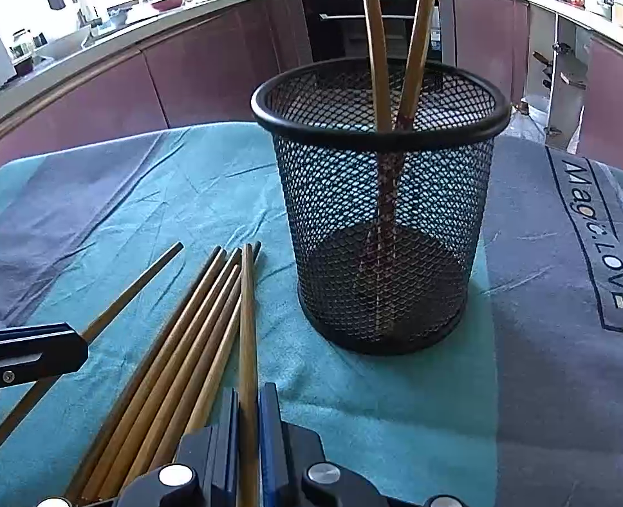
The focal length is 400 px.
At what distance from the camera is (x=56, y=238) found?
24.7 centimetres

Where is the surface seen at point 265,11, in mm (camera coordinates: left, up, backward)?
(175, 1218, -1707)

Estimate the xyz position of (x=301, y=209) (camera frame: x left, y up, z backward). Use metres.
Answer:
(0.003, 0.015, -0.131)

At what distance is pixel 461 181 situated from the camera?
109 mm

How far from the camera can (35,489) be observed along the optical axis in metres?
0.110

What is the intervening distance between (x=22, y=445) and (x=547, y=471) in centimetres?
21.7

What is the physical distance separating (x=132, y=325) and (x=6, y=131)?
0.645 metres

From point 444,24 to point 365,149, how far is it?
85.94 inches

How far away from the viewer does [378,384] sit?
144 mm

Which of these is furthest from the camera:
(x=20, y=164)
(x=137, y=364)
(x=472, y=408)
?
(x=20, y=164)

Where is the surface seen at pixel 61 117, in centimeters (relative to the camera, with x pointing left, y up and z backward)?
(50.0, 30.3, -66.8)

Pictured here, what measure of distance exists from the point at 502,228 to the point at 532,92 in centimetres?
182.3

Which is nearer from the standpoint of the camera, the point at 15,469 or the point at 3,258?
the point at 15,469

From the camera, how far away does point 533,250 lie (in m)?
0.190

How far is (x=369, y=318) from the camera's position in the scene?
0.146 m

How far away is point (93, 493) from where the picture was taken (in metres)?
0.108

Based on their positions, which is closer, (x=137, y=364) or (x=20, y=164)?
(x=137, y=364)

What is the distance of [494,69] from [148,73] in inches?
70.97

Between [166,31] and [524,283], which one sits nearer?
[524,283]

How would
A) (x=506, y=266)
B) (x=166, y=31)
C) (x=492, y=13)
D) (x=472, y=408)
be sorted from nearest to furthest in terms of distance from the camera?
(x=472, y=408)
(x=506, y=266)
(x=166, y=31)
(x=492, y=13)

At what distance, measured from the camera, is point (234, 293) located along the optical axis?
0.184m

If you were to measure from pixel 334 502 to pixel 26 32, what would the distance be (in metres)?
1.575

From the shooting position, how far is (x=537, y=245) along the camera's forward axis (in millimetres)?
193
